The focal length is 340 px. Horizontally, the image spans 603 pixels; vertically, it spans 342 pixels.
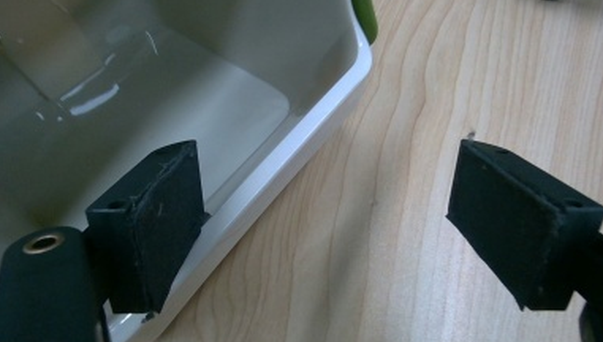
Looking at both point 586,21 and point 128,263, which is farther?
point 586,21

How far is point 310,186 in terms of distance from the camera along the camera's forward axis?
17.1 centimetres

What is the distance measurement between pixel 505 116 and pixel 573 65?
0.209 ft

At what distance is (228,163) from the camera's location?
173mm

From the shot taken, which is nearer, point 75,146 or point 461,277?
point 461,277

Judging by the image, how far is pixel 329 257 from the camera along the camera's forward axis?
0.154 m

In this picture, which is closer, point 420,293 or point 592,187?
point 420,293

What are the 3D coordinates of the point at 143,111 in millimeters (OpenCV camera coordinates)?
(-85, -32, 184)

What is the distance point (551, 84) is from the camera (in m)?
0.198

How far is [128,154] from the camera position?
0.175m

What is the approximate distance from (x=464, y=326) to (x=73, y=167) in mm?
194

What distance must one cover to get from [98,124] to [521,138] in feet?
0.730

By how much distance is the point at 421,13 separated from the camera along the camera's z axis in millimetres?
229

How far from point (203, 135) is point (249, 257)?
69 mm

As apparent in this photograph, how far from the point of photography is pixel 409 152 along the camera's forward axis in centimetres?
17.9

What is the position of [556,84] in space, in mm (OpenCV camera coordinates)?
(149, -50, 198)

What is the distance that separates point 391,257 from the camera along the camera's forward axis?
15.3 cm

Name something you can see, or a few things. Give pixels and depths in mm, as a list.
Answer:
- white container (230, 98): 190 mm
